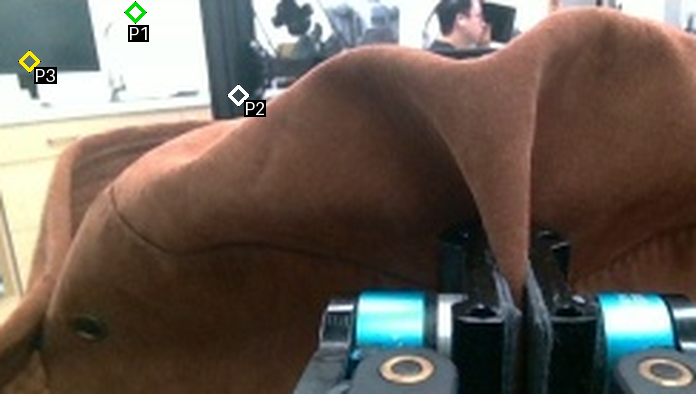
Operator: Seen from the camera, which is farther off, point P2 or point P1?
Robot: Point P1.
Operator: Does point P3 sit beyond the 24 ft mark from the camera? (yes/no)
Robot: No.
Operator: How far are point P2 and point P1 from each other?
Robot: 8.8 ft.
